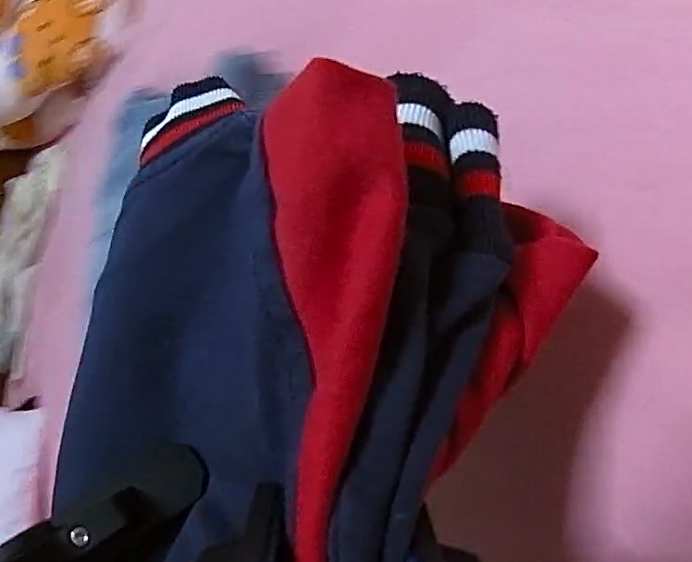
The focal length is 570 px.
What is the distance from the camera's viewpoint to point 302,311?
106 millimetres

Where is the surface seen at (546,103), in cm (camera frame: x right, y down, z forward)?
(7.9, -7.3, 21.0)

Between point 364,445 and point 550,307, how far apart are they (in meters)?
0.052

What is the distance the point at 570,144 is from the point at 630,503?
130 millimetres

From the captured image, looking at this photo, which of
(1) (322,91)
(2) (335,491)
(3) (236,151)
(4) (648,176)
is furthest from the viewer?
(4) (648,176)

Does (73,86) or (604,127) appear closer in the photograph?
(604,127)

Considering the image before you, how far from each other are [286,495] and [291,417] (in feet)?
0.049

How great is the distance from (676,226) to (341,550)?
146 mm

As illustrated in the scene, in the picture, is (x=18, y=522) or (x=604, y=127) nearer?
(x=604, y=127)

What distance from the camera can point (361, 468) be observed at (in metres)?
0.096

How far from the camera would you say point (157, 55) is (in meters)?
0.657

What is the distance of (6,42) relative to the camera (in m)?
0.888

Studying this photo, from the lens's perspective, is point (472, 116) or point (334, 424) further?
point (472, 116)

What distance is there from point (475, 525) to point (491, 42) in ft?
0.680

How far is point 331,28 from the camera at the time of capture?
13.46 inches

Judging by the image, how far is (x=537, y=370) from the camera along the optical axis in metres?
0.194

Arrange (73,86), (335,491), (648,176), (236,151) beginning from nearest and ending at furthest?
1. (335,491)
2. (236,151)
3. (648,176)
4. (73,86)

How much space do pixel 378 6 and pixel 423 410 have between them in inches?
10.95

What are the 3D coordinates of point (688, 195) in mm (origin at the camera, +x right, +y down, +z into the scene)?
(111, -31, 160)

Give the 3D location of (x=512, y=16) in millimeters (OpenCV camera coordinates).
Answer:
(75, -121, 229)

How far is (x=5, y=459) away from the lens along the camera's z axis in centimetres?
76.5

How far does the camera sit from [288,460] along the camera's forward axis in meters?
0.103

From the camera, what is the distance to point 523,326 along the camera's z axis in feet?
0.384
